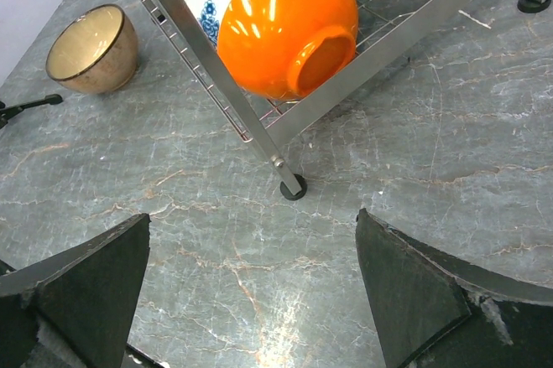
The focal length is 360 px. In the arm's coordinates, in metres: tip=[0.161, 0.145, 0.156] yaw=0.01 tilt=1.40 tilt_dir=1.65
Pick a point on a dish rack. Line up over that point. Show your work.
Dish rack: at (196, 53)
Going straight down, the gripper lands at: (334, 291)
Error right in the image ≈ -0.018 m
Error up in the image ≈ 0.081 m
Image right, in the arm's axes = (cos(yaw), sin(yaw)) = (cos(0.01), sin(0.01)) = (1.000, 0.010)
Image up, in the arm's axes = (-sin(yaw), cos(yaw)) = (-0.010, 1.000)
Move = error right × image right + error up × image up = -0.018 × (1.000, 0.010) + 0.081 × (-0.010, 1.000) = (-0.019, 0.081) m
New position = tip + move = (0.161, 0.145) + (-0.019, 0.081) = (0.142, 0.226) m
Distance to move = √((-0.019)² + 0.081²) = 0.083 m
Lined up already (within 0.02 m)? 0.083 ≥ 0.02, so no
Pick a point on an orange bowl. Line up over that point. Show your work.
Orange bowl: at (290, 18)
Going straight down, the gripper lands at: (334, 291)
Error right in the image ≈ 0.016 m, after correcting for the viewing angle (in raw pixels, the point is left of the landing spot)
Error up in the image ≈ 0.148 m
Image right, in the arm's axes = (cos(yaw), sin(yaw)) = (cos(0.01), sin(0.01)) = (1.000, 0.010)
Image up, in the arm's axes = (-sin(yaw), cos(yaw)) = (-0.010, 1.000)
Move = error right × image right + error up × image up = 0.016 × (1.000, 0.010) + 0.148 × (-0.010, 1.000) = (0.015, 0.148) m
New position = tip + move = (0.161, 0.145) + (0.015, 0.148) = (0.176, 0.293) m
Distance to move = √(0.015² + 0.148²) = 0.149 m
Lined up already (within 0.02 m)? 0.149 ≥ 0.02, so no
